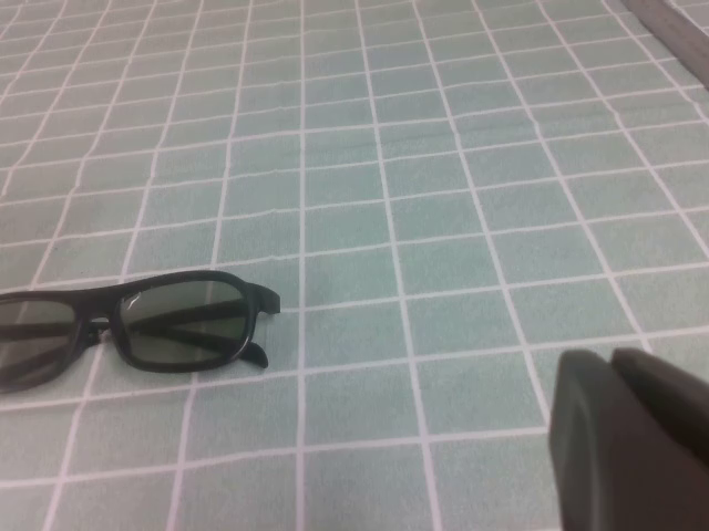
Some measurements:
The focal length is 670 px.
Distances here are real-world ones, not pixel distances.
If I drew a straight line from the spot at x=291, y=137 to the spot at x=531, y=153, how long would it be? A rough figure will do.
16 cm
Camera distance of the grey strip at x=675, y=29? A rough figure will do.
49 cm
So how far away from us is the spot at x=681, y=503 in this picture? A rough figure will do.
7 cm
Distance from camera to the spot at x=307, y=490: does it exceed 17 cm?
Yep
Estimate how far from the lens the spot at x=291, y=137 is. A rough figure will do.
45 cm
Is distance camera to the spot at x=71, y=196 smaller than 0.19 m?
Nope
